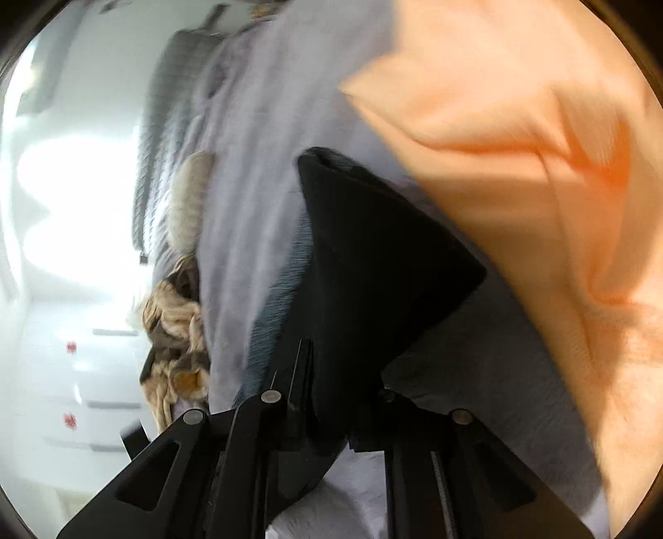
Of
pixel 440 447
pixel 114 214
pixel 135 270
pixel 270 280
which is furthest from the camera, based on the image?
pixel 135 270

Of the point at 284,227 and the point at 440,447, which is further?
the point at 284,227

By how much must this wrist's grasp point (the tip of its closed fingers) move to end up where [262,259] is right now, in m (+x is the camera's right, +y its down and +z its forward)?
(-0.065, -0.059, 0.116)

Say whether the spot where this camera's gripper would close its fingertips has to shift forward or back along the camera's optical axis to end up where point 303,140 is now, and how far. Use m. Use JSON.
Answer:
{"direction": "forward", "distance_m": 0.075}

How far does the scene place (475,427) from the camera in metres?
0.060

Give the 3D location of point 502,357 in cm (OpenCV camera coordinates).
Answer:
(7.8, 3.3, 8.9)

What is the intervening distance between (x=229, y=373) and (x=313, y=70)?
0.387m

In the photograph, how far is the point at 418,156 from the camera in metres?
0.108

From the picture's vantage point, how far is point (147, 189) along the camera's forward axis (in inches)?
50.17

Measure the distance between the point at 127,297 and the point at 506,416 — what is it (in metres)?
2.580

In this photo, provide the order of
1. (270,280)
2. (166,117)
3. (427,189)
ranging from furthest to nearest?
(166,117) > (270,280) > (427,189)

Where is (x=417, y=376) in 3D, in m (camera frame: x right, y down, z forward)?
(0.047, 0.049, 0.121)

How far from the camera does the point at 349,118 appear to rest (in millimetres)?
163

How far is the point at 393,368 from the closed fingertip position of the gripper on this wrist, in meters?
0.037

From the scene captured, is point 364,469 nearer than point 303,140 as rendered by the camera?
Yes

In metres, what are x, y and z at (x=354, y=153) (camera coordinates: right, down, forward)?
(0.020, -0.091, 0.162)

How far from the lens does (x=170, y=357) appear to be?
61.4 cm

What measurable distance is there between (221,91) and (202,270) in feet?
2.746

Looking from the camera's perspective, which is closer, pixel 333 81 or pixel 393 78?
pixel 393 78

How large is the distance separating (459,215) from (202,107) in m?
1.326

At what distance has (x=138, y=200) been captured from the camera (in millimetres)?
1294

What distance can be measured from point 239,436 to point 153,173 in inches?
68.22

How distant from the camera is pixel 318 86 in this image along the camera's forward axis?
0.638 ft

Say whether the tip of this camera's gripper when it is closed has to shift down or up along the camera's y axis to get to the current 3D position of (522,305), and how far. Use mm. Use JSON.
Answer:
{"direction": "up", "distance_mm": 27}

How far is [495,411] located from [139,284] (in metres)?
2.529

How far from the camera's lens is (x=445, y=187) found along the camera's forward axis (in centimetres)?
9.9

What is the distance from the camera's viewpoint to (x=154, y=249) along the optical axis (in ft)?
3.372
